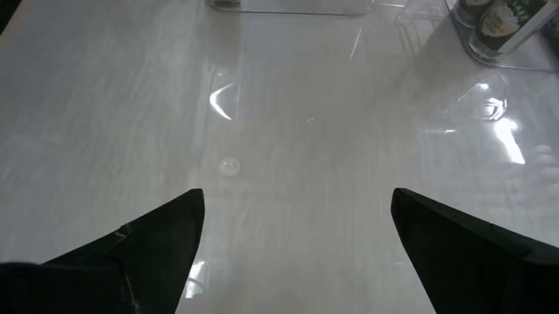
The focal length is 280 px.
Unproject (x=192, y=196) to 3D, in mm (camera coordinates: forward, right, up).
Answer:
(97, -29, -13)

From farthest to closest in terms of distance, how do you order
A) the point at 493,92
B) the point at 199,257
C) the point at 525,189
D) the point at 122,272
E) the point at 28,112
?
1. the point at 493,92
2. the point at 525,189
3. the point at 28,112
4. the point at 199,257
5. the point at 122,272

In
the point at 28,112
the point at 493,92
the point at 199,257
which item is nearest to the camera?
the point at 199,257

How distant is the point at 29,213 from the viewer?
22.8cm

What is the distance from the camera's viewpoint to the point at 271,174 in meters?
0.27

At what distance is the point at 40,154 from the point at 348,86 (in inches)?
12.46

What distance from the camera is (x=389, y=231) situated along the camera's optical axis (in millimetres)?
263

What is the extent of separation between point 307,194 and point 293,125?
7.7 cm

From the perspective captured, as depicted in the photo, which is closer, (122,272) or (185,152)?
(122,272)

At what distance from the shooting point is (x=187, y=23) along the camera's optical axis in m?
0.35

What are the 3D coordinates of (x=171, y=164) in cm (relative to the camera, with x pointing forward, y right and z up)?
(26.3, -9.7, -0.7)

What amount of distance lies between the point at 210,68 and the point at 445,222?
0.968 feet

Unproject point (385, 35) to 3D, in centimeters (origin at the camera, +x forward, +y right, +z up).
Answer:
(38.6, 14.9, 16.7)

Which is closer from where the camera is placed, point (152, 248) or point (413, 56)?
point (152, 248)

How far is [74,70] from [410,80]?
0.38 m

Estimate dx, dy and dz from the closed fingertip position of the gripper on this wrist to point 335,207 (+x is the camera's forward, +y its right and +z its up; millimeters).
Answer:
(157, 45, -28)

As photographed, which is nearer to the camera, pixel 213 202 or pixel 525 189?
pixel 213 202

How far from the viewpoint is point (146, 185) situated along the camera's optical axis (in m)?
0.25

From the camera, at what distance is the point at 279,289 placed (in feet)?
0.75

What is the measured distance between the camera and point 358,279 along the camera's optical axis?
0.789 ft

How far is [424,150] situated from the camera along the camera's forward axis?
0.31 meters

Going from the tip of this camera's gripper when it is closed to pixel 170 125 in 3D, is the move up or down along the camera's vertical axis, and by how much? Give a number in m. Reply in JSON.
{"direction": "up", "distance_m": 0.050}

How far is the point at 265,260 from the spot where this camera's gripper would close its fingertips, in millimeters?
146

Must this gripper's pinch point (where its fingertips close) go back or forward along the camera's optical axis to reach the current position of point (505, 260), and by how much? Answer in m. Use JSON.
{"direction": "back", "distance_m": 0.048}

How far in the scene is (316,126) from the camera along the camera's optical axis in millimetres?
303

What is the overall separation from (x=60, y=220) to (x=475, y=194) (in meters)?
0.39

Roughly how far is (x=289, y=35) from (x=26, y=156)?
0.30 m
